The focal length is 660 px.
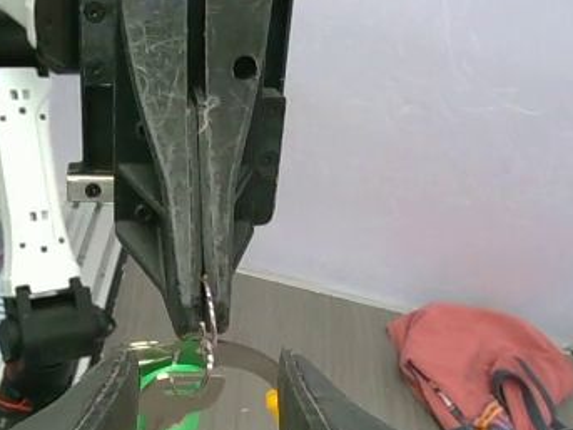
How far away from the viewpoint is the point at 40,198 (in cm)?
55.1

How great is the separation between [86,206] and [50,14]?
55.6cm

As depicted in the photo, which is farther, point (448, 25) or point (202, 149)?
point (448, 25)

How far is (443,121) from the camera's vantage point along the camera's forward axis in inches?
32.11

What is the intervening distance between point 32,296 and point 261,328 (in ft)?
1.102

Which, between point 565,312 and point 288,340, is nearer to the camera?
point 288,340

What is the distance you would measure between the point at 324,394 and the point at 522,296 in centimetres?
93.5

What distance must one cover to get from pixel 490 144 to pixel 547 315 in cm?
31.8

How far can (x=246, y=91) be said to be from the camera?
0.204 m

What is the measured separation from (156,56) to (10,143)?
39.3cm

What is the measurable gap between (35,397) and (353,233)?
1.564ft

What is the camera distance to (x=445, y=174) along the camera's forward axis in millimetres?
858

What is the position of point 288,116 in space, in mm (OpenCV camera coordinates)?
(0, -117, 812)

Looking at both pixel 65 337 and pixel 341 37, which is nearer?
pixel 65 337

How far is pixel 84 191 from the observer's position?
24.2 centimetres

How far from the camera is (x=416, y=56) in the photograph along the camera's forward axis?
77.0 cm

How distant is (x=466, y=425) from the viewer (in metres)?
0.757

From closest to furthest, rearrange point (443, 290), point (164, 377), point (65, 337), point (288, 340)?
1. point (164, 377)
2. point (65, 337)
3. point (288, 340)
4. point (443, 290)

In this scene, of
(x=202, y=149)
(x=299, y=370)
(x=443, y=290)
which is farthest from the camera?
(x=443, y=290)

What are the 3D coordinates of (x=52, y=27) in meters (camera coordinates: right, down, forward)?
(-0.121, -0.096, 0.339)

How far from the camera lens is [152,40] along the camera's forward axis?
0.199 meters

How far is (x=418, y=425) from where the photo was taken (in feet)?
2.526

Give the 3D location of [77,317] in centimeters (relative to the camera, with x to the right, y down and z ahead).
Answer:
(-18.3, 8.9, 55.5)
